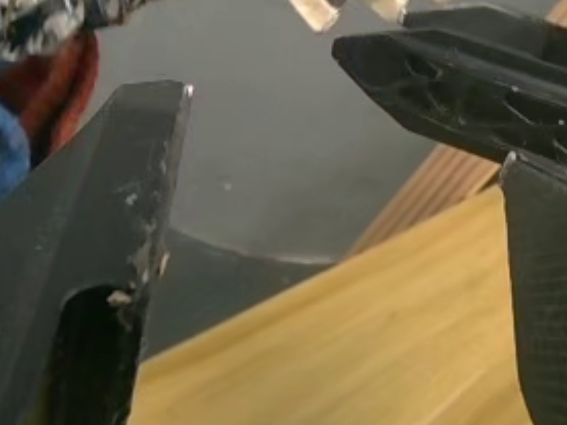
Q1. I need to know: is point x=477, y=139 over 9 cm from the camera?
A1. yes

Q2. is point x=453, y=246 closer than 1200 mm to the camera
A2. yes

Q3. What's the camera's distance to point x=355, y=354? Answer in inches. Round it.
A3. Approximately 18 in.

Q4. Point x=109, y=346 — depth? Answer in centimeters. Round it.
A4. It's 7 cm away.

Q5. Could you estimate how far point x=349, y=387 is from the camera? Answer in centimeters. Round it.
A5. That's 43 cm.

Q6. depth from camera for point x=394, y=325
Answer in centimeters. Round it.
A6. Looks like 47 cm.

